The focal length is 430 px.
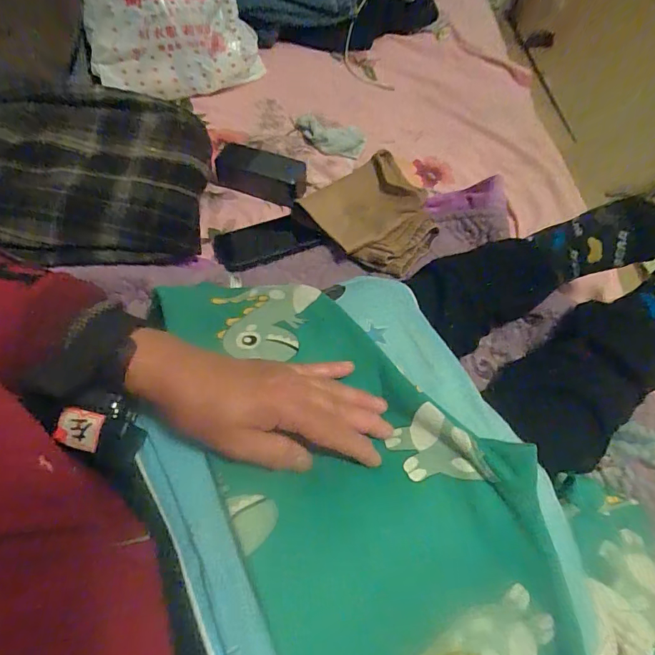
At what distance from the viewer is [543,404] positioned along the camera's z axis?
45.8 cm

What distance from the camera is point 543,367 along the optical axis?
469 millimetres

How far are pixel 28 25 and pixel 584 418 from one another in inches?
41.81

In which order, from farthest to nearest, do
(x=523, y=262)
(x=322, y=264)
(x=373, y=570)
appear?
1. (x=322, y=264)
2. (x=523, y=262)
3. (x=373, y=570)

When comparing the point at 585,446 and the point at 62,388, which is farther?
the point at 585,446

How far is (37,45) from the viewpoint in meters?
0.76

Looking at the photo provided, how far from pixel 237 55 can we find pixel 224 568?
32.02 inches

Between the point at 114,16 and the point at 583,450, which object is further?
the point at 114,16

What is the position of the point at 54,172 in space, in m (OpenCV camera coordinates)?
(-0.306, -0.174, 0.488)

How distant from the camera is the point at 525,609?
0.28 m

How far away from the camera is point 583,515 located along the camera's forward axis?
0.35 meters

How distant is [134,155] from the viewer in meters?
0.54

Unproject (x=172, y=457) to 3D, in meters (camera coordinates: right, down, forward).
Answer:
(-0.106, 0.089, 0.298)

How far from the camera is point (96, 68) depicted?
0.76m

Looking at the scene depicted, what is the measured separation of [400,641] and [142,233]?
474 millimetres

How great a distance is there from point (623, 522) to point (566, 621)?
0.479ft

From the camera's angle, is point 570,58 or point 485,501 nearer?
point 485,501

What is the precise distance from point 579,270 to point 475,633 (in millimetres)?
402

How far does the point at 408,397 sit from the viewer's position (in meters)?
0.33

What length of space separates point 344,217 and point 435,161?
0.657ft

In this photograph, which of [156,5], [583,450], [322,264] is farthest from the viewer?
[156,5]

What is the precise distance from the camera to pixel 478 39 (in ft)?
3.73

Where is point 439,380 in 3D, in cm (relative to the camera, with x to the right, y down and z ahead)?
(9.0, 4.2, 35.0)
